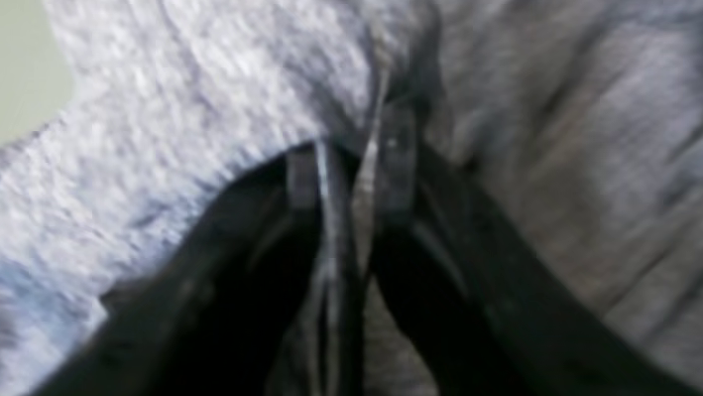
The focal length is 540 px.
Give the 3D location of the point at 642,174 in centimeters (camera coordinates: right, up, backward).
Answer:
(8.5, 0.7, -15.6)

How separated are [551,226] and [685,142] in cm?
4.7

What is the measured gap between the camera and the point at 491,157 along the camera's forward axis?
15.9cm

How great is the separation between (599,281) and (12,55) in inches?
8.43

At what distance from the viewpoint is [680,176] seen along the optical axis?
0.509 ft

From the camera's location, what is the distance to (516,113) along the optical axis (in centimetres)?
16.1

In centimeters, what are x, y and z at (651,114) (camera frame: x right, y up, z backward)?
(8.9, 2.5, -15.8)

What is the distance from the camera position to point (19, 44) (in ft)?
0.647

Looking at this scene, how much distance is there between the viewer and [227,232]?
8.3cm

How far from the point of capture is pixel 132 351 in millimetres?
63

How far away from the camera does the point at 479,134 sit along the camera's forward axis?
15.9cm

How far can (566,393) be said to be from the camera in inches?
2.12

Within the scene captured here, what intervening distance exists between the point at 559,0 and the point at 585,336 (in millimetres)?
138

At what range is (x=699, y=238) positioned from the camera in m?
0.153

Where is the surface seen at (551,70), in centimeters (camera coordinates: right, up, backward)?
(6.2, 3.9, -16.5)
